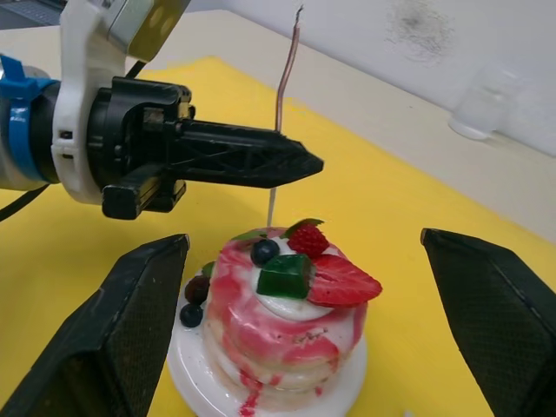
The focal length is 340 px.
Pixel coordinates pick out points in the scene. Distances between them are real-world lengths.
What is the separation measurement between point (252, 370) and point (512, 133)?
620 mm

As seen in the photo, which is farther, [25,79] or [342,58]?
[342,58]

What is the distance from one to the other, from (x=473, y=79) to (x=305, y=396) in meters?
0.61

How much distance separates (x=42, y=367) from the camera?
0.05m

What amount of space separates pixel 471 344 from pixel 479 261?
0.066 ft

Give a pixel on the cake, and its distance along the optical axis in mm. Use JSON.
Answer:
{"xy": [283, 325], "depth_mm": 147}

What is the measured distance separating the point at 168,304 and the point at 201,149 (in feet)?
0.26

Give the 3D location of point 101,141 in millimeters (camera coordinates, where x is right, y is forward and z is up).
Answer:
(-76, 141, 27)

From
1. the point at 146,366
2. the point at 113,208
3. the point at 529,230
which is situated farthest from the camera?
the point at 529,230

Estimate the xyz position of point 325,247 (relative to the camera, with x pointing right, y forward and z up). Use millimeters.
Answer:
(21, 162, -20)

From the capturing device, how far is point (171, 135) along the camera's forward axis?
14.7 cm

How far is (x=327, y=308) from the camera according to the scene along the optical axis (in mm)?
151

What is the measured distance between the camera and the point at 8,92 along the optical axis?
139 mm

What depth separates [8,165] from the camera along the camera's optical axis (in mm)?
149

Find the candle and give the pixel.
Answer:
[280,109]

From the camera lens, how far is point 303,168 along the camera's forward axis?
0.16 metres

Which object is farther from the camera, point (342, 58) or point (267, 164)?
point (342, 58)

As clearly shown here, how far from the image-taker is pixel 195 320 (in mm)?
193

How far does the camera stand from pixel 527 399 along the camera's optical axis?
0.200 ft
